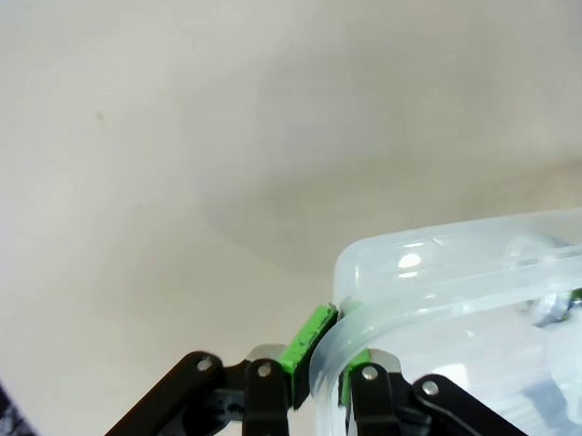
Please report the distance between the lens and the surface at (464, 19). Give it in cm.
29.4 centimetres
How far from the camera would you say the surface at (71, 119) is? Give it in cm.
31.9 centimetres
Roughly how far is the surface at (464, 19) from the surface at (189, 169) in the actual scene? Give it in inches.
11.0 inches
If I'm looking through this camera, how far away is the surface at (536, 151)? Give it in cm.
32.6 centimetres
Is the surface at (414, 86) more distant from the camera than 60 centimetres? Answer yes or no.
No
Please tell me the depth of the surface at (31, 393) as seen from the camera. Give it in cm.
41.4 centimetres
